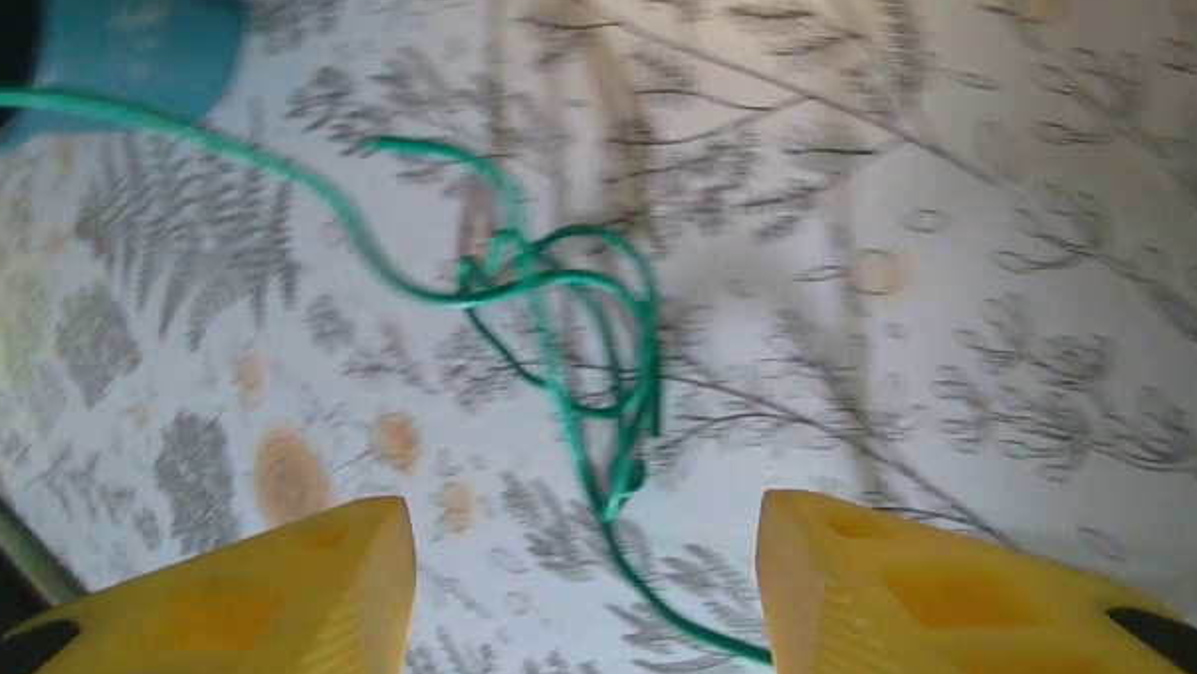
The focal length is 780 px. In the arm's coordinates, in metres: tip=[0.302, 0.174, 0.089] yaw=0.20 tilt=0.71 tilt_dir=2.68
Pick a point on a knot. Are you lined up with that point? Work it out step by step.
Knot: pixel (540, 282)
Going straight down, the gripper lands at: (799, 400)
Offset right in the picture ≈ -0.065 m
Offset up in the picture ≈ 0.022 m
Picture right, in the arm's axes = (cos(yaw), sin(yaw)) = (cos(0.20), sin(0.20)) = (0.980, 0.199)
Picture up, in the arm's axes = (-sin(yaw), cos(yaw)) = (-0.199, 0.980)
Move = offset right × picture right + offset up × picture up = -0.065 × (0.980, 0.199) + 0.022 × (-0.199, 0.980) = (-0.068, 0.009) m
Target = tip + move = (0.302, 0.174) + (-0.068, 0.009) = (0.234, 0.183) m
Length of the move = √((-0.068)² + 0.009²) = 0.069 m
Lined up (within 0.02 m)? 0.069 ≥ 0.02, so no
